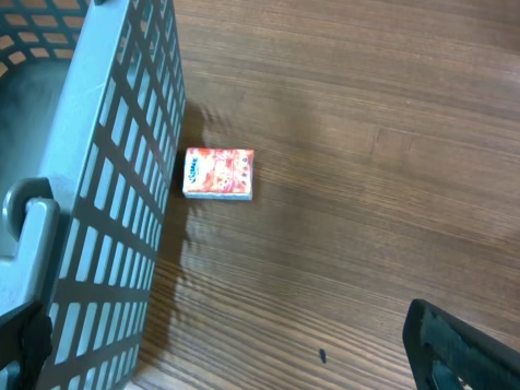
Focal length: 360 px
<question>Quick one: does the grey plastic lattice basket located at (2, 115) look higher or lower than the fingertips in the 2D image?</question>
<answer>In the 2D image, the grey plastic lattice basket located at (2, 115) appears higher than the fingertips.</answer>
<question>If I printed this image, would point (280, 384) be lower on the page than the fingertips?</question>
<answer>Yes.</answer>
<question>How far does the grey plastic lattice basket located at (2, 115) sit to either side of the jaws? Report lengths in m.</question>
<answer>Looks like 0.265 metres left.</answer>
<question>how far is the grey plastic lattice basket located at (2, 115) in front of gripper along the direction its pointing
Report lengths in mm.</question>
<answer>340 millimetres from the fingertips.</answer>
